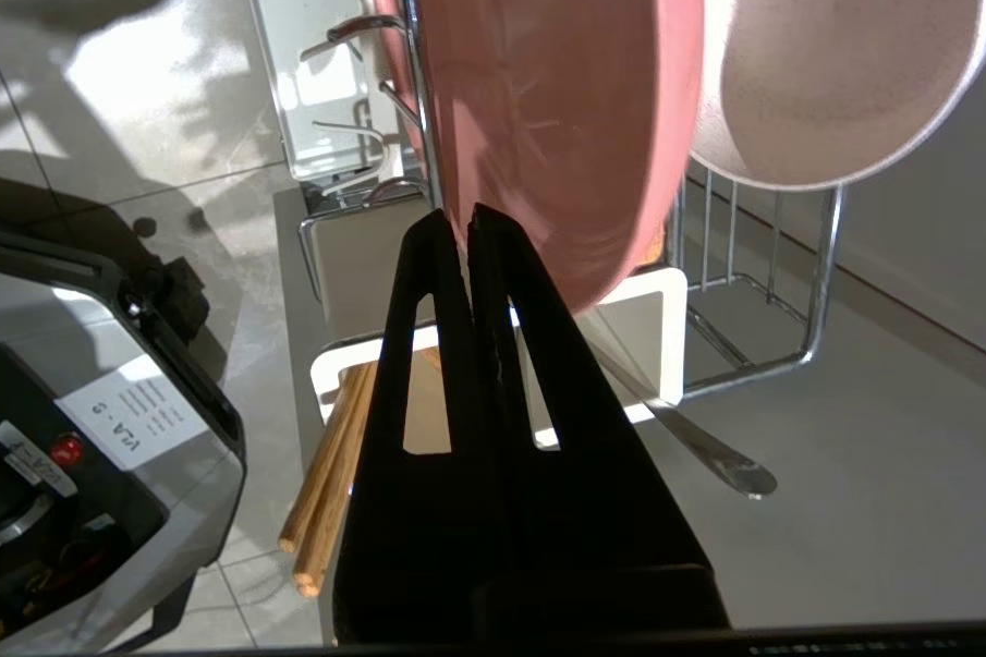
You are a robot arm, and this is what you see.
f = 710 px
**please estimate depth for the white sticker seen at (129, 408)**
Depth: 64.7 cm.

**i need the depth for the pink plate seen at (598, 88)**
16.6 cm from the camera.

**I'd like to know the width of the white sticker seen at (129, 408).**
It's about 9.3 cm across.

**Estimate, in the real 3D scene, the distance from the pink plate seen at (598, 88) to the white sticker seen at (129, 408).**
My estimate is 58.9 cm.

